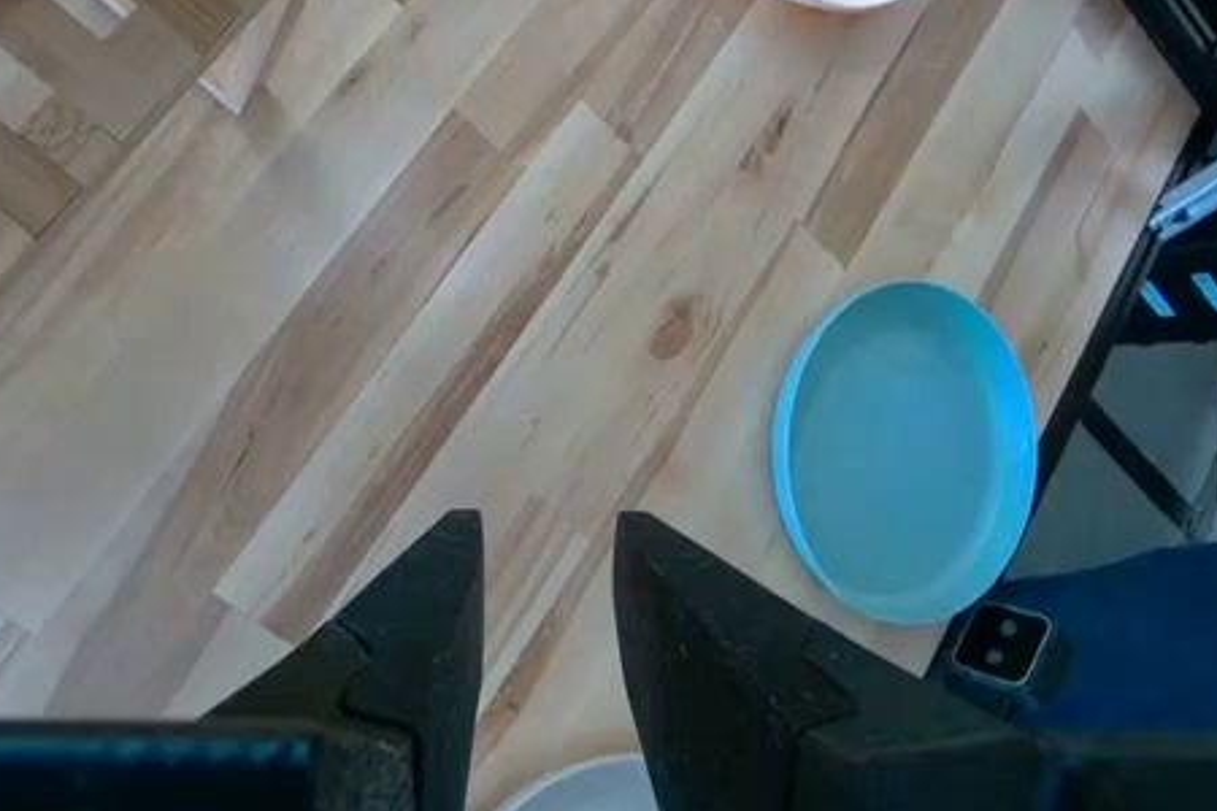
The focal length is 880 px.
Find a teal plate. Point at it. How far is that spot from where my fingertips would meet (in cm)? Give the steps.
Where the fingertips would meet: at (562, 553), depth ~ 11.0 cm
Teal plate: at (904, 404), depth ~ 49.8 cm
Ahead = object depth - fingertip depth = 49.8 - 11.0 = 38.8 cm
Right of the fingertips ~ 23.1 cm
Down from the fingertips ~ -1.7 cm
Total distance = sqrt(ahead**2 + right**2 + down**2) = sqrt(38.8**2 + 23.1**2 + (-1.7)**2) = 45.2 cm
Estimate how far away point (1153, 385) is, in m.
2.004
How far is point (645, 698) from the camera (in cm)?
9.2
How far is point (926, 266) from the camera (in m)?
0.510
